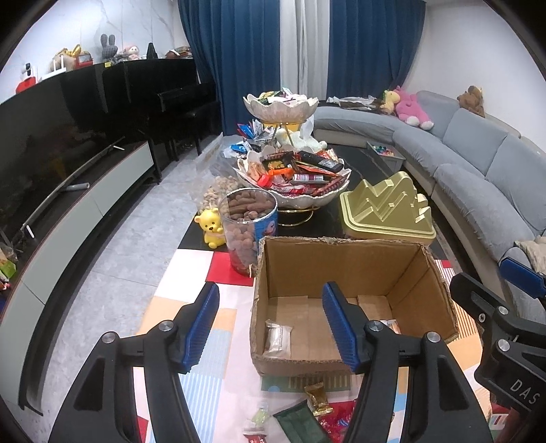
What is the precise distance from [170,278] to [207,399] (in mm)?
252

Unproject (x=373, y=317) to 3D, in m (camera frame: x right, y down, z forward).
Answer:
(0.175, 0.147, 0.308)

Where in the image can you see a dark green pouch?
[300, 423]

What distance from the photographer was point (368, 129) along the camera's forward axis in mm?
1522

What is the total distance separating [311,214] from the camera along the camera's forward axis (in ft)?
1.74

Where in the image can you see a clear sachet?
(277, 335)

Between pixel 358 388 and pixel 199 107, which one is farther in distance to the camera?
pixel 199 107

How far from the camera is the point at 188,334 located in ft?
0.23

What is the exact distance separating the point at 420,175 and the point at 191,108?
204.2 centimetres

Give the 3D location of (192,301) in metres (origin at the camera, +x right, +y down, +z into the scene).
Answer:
(-0.145, 0.130, 0.359)

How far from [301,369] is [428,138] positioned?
1.95 metres

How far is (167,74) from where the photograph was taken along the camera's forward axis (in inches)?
57.44

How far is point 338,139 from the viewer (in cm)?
166.0

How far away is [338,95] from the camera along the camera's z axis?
2.04m

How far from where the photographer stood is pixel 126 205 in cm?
127.6

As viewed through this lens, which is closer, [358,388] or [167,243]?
[358,388]

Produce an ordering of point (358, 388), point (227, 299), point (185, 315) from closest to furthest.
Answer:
point (185, 315), point (358, 388), point (227, 299)

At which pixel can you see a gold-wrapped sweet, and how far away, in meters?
[317, 397], 0.225 meters

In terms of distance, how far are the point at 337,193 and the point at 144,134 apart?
5.232ft

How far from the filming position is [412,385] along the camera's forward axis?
2.01 inches
